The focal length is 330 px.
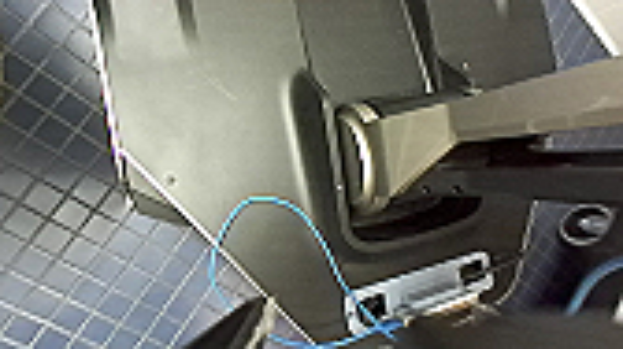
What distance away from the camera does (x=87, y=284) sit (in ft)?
1.936

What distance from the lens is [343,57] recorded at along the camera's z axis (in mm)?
446

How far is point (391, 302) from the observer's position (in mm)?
409

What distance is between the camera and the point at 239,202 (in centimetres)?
36.5

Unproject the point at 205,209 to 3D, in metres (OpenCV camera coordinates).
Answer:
(-0.108, 0.028, 0.355)

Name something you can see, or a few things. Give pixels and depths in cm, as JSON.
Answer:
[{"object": "dark tiled floor", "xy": [57, 232], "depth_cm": 57.1}]

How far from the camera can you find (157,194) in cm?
35.7

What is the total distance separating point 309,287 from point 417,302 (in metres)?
0.130

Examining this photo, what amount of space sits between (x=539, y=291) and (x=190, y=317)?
37.18 inches

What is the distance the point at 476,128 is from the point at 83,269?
65.4 cm

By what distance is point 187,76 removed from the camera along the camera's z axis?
35.9 cm

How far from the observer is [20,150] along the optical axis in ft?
1.799

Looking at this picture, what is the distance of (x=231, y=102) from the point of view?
1.215ft

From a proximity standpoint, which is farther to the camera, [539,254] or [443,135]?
[539,254]

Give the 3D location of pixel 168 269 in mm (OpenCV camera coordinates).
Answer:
(-264, 163, 633)

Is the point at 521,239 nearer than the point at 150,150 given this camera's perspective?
No

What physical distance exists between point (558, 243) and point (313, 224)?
3.058 ft
